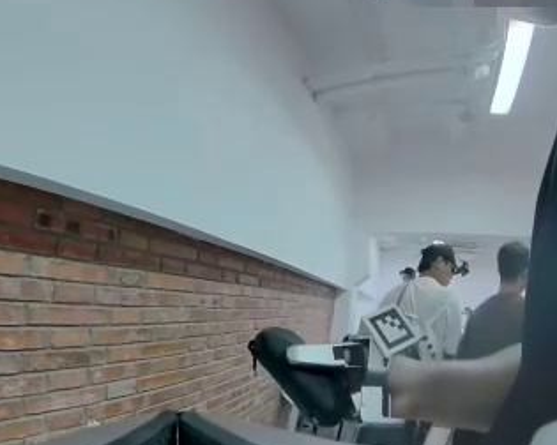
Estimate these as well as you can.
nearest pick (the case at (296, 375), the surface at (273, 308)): The case at (296, 375).
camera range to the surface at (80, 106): 461 mm.
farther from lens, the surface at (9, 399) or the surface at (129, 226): The surface at (129, 226).
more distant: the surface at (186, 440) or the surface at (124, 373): The surface at (124, 373).
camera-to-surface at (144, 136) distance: 625 mm.
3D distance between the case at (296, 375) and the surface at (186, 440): 296 mm.
